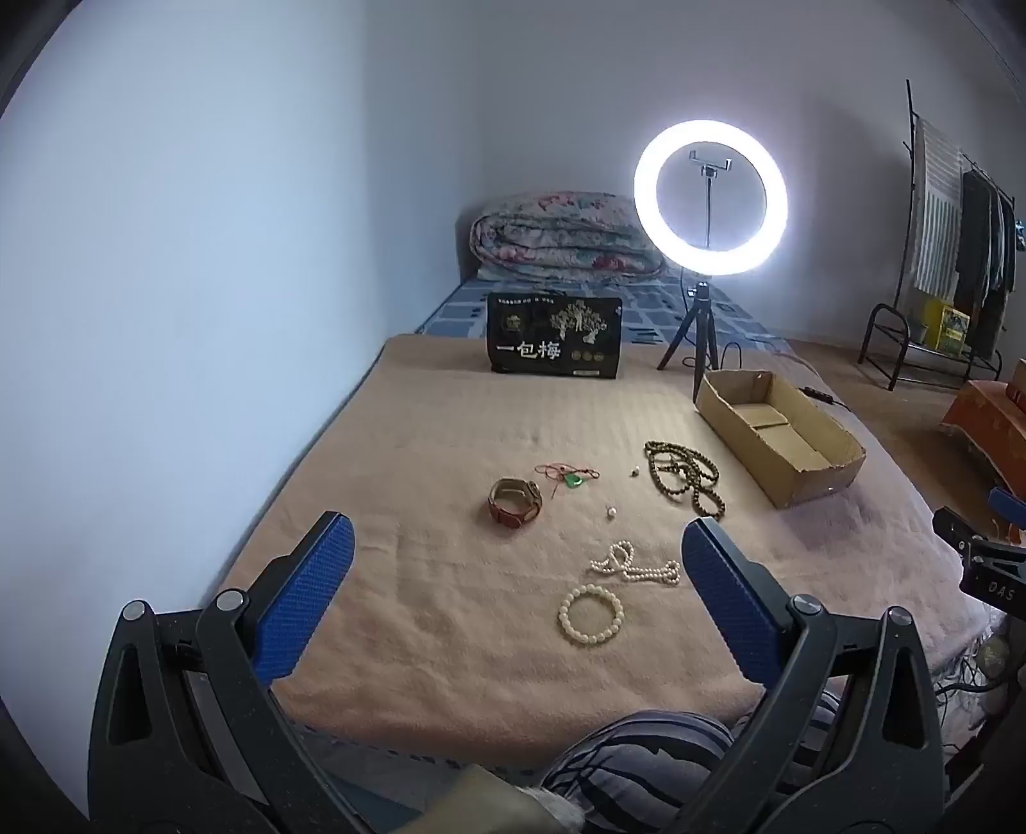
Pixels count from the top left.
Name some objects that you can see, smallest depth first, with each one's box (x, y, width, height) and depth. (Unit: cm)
- white pearl necklace: [590, 540, 90, 46], 36.6 cm
- brown leather watch: [488, 478, 54, 51], 42.9 cm
- brown bead necklace: [644, 441, 83, 80], 45.0 cm
- open cardboard box: [697, 370, 169, 138], 48.2 cm
- ring light: [634, 120, 154, 156], 53.4 cm
- black snack bag: [487, 292, 135, 87], 67.4 cm

